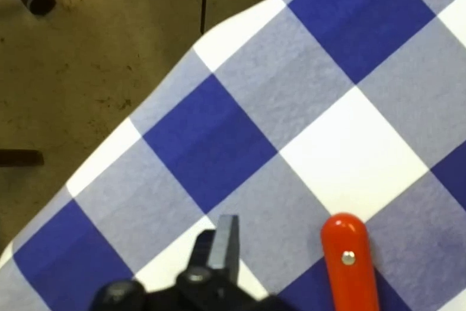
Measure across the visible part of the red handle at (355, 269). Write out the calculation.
Actual size ≈ 1.6 cm
Opposite edges: (328, 274), (372, 267)
Size in the image = sqrt((372 - 328)^2 + (274 - 267)^2) = 45 px
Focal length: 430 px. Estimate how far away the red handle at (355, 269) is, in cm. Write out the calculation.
Distance = focal length * actual size / size in the image = 430 * 1.6 / 45 = 15.3 cm
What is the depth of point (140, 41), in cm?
95.1
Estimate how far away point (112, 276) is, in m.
0.185
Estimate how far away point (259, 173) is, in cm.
17.6
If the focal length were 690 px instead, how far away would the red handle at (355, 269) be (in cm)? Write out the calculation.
Distance = focal length * actual size / size in the image = 690 * 1.6 / 45 = 24.5 cm
